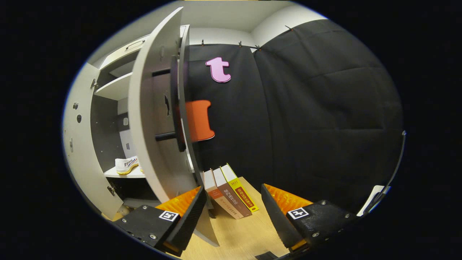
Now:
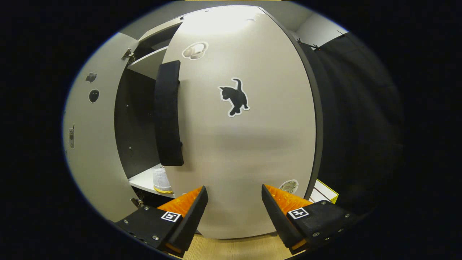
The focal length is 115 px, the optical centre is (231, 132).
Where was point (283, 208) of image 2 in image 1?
on the gripper
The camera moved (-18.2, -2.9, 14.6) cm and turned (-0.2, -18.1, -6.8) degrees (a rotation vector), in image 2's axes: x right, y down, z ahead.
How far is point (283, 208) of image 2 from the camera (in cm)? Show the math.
In image 1: it moves with the camera, so can't triangulate
Depth by eye ≈ 8.1 cm
